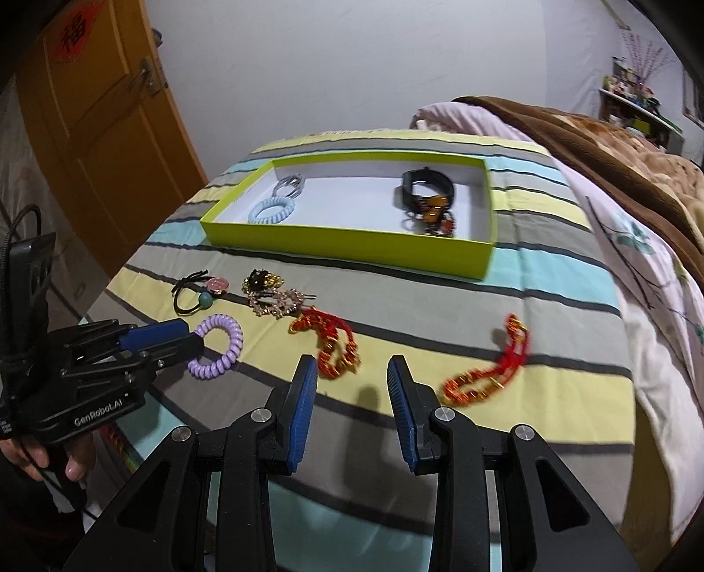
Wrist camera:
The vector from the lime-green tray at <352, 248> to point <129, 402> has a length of 7.2 inches.
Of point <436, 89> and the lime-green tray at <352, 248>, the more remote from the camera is point <436, 89>.
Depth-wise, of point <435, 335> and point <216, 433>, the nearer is point <216, 433>.
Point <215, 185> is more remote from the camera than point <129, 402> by 12.3 inches.
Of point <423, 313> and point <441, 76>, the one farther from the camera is point <441, 76>.
